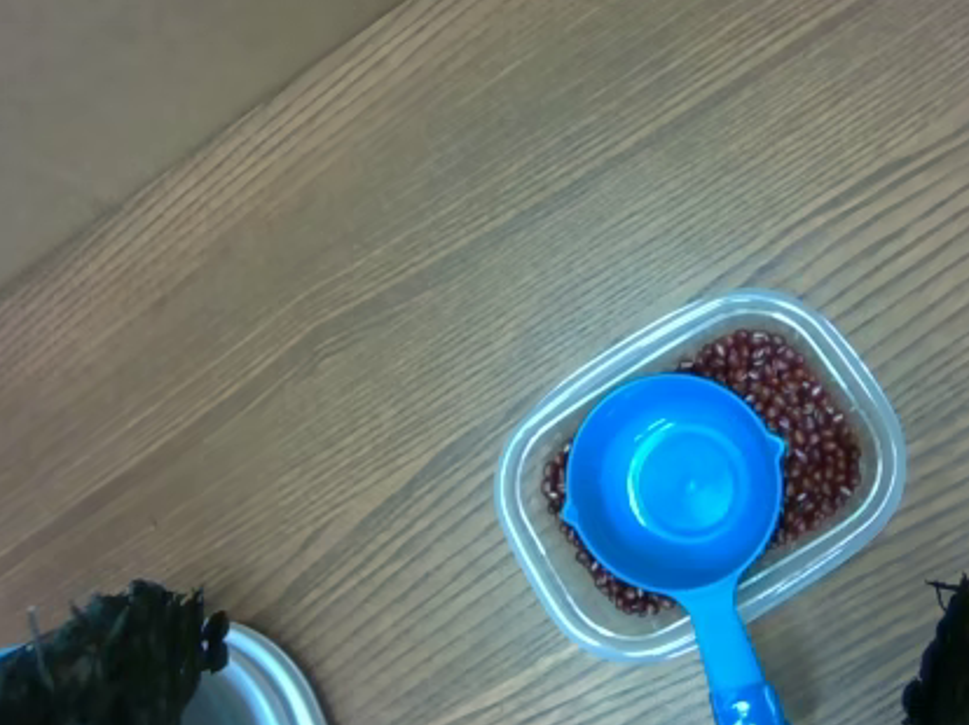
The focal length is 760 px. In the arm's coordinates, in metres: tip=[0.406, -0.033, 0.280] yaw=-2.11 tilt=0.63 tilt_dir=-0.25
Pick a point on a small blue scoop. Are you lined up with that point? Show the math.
Small blue scoop: at (675, 461)
Going straight down, the gripper lands at: (688, 528)
Gap right in the image ~ -0.005 m
Gap up in the image ~ 0.027 m
Image right, in the arm's axes = (cos(yaw), sin(yaw)) = (cos(-2.11), sin(-2.11)) = (-0.513, -0.858)
Image up, in the arm's axes = (-sin(yaw), cos(yaw)) = (0.858, -0.513)
Move = gap right * image right + gap up * image up = -0.005 * (-0.513, -0.858) + 0.027 * (0.858, -0.513) = (0.026, -0.010) m
New position = tip + move = (0.406, -0.033) + (0.026, -0.010) = (0.432, -0.043) m
Distance to move = sqrt(0.026**2 + (-0.010)**2) = 0.028 m
Lined up (within 0.02 m)? 0.028 >= 0.02, so no
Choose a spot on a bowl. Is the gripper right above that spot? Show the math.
Bowl: at (621, 637)
Going straight down, the gripper lands at: (688, 528)
Gap right in the image ~ -0.026 m
Gap up in the image ~ -0.042 m
Image right, in the arm's axes = (cos(yaw), sin(yaw)) = (cos(-2.11), sin(-2.11)) = (-0.513, -0.858)
Image up, in the arm's axes = (-sin(yaw), cos(yaw)) = (0.858, -0.513)
Move = gap right * image right + gap up * image up = -0.026 * (-0.513, -0.858) + (-0.042) * (0.858, -0.513) = (-0.023, 0.044) m
New position = tip + move = (0.406, -0.033) + (-0.023, 0.044) = (0.383, 0.011) m
Distance to move = sqrt((-0.023)**2 + 0.044**2) = 0.050 m
Lined up (within 0.02 m)? 0.050 >= 0.02, so no
